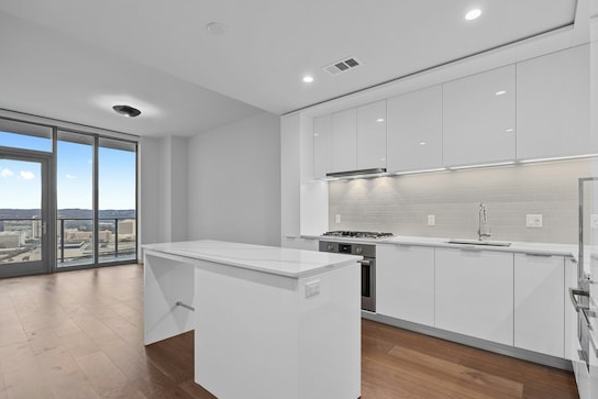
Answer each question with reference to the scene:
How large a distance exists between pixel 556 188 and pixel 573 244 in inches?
19.8

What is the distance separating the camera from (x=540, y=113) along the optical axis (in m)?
2.47

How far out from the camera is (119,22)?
232 cm

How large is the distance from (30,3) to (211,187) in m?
4.37

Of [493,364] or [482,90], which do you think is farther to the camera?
[482,90]

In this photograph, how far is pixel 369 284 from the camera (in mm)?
3205

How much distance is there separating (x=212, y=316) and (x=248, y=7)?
210 cm

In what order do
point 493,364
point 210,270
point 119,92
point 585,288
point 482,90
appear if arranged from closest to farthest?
point 585,288 < point 210,270 < point 493,364 < point 482,90 < point 119,92

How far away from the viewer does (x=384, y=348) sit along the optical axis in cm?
258

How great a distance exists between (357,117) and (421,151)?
3.10ft

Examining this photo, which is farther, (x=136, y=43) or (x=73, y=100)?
(x=73, y=100)

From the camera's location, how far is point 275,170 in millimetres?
5018

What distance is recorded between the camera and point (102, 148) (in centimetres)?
656

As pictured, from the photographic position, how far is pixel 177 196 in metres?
6.91

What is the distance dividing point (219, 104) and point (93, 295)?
3.39m

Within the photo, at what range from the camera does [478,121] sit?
2788 mm

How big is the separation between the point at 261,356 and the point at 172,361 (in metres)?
1.21

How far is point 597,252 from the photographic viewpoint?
104 centimetres

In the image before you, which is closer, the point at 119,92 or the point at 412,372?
the point at 412,372

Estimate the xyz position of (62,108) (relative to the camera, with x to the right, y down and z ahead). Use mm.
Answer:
(-3872, -1478, 5038)

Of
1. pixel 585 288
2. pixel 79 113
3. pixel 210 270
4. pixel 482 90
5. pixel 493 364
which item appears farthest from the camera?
pixel 79 113

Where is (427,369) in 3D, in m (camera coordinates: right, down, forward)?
(0.98, 1.31, 2.21)

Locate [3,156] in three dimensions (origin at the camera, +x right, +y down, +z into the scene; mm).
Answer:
(-5158, -734, 5369)
